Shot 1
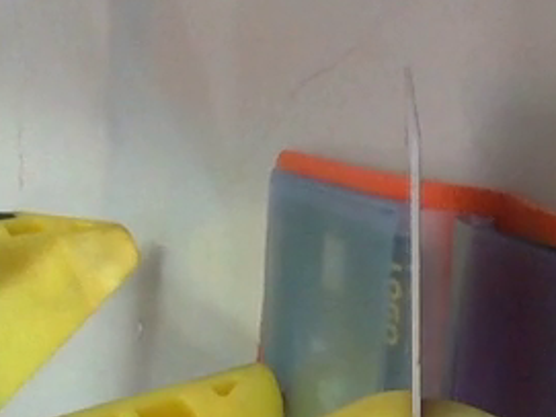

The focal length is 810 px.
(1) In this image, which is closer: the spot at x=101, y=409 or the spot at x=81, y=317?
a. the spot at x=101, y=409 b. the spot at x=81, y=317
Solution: a
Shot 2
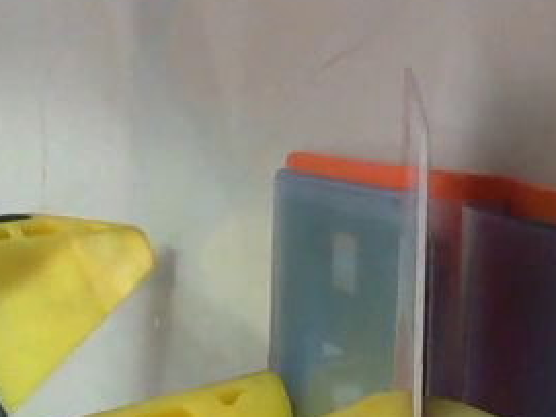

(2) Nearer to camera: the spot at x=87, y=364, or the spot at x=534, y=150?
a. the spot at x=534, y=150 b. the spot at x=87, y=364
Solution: a
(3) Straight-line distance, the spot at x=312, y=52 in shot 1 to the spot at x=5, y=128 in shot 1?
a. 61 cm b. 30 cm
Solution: b
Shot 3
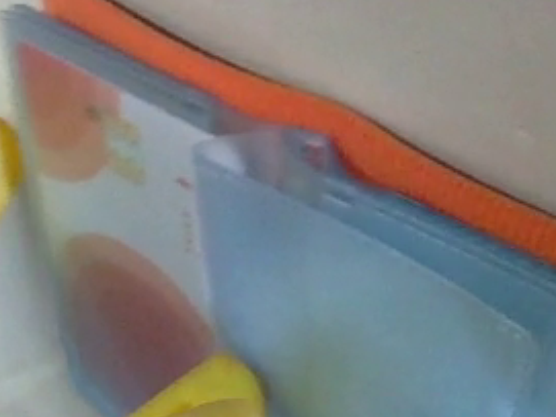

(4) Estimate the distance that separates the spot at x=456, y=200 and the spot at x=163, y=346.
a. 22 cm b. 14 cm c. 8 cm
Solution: c
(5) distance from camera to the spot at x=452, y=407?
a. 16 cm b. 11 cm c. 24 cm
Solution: b
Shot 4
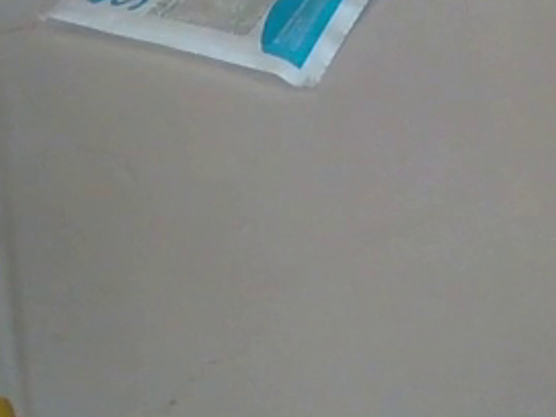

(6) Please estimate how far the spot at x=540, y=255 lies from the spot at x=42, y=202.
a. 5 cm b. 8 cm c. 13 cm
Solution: c
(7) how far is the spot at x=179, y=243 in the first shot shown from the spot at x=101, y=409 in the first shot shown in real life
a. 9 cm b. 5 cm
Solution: a
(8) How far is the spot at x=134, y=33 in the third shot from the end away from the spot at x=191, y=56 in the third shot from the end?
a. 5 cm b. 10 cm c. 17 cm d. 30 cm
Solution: a
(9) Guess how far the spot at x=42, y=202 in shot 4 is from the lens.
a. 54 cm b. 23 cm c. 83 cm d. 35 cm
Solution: b
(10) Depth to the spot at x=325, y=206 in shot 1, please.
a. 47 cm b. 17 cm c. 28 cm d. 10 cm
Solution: b
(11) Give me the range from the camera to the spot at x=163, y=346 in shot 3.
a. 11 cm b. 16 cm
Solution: b
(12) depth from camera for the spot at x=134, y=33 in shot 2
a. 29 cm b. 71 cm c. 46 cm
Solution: a
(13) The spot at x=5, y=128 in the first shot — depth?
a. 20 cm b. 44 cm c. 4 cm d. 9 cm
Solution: b
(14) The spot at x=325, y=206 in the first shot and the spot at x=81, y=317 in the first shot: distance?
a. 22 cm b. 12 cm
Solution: b
